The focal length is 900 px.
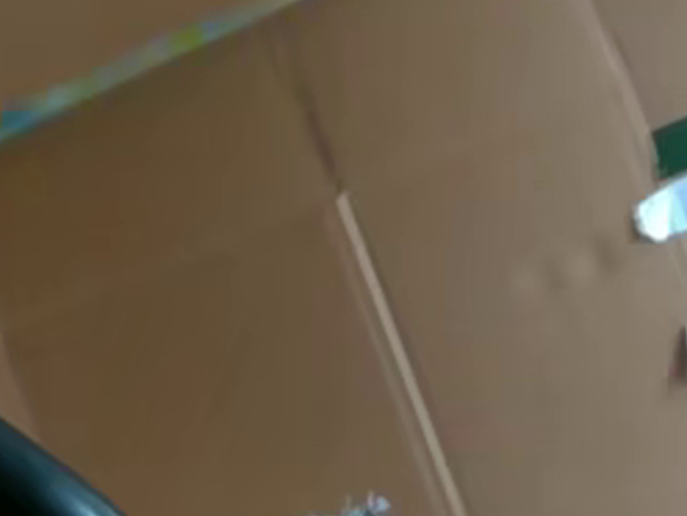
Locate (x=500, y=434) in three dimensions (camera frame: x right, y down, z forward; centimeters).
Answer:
(15.8, 18.0, 93.8)

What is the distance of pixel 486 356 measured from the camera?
36.96 inches

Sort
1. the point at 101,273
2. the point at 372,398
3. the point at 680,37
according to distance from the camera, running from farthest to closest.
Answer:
the point at 101,273 → the point at 372,398 → the point at 680,37

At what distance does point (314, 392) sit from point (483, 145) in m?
0.32

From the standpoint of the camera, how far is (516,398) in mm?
933

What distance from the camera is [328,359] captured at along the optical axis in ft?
3.20

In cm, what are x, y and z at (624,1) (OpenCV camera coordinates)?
(27.1, -24.9, 89.6)

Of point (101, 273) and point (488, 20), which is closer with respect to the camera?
point (488, 20)

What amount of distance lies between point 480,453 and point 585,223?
257 mm

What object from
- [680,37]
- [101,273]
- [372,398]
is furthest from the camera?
[101,273]

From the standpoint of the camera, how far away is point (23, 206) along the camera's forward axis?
41.27 inches

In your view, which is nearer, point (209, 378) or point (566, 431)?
point (566, 431)

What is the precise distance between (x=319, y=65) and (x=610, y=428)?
477mm

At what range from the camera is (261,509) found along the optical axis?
1.00m

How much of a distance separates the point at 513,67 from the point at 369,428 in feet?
1.32

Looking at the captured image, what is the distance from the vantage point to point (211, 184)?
1.00m

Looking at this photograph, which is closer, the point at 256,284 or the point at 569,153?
the point at 569,153

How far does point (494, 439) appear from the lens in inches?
36.96

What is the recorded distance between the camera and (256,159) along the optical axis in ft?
3.23

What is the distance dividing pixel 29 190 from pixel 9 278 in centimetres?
10.9

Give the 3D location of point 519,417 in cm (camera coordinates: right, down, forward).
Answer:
(17.6, 16.2, 93.2)

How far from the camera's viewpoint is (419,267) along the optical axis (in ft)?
3.12

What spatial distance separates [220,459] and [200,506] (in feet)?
0.20
